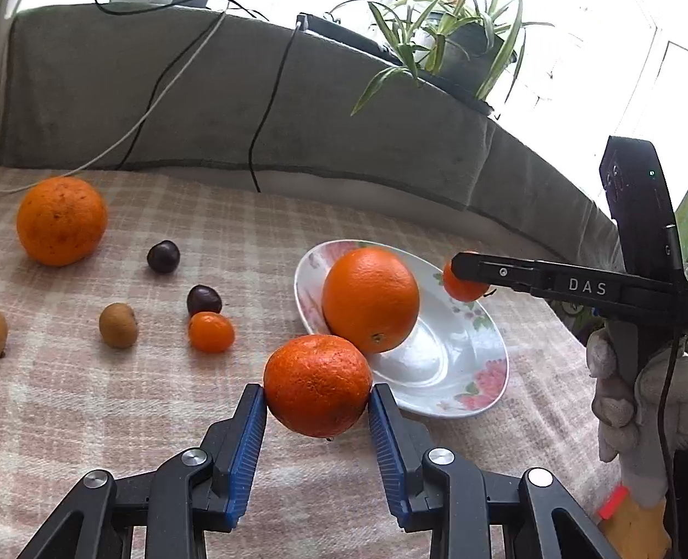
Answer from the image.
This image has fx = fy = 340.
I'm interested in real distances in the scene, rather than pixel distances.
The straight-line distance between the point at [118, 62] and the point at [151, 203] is 17.0 cm.
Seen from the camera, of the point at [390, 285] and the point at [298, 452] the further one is the point at [390, 285].
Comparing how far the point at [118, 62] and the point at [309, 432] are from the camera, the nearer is the point at [309, 432].
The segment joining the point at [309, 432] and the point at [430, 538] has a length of 11.2 cm.
